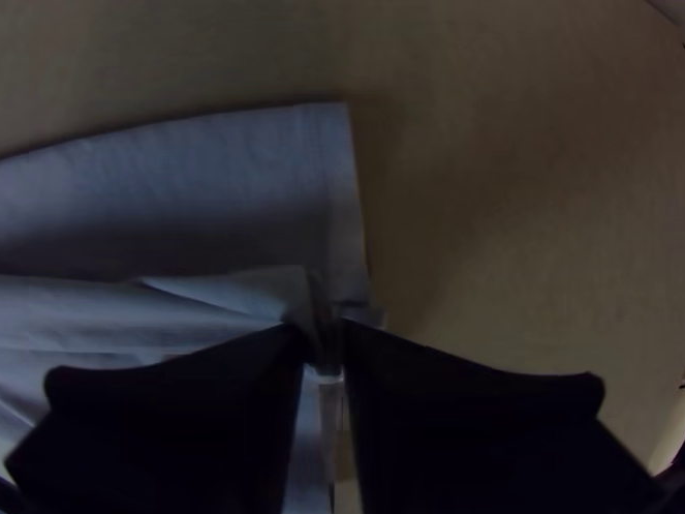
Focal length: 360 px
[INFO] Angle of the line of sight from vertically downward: 10°
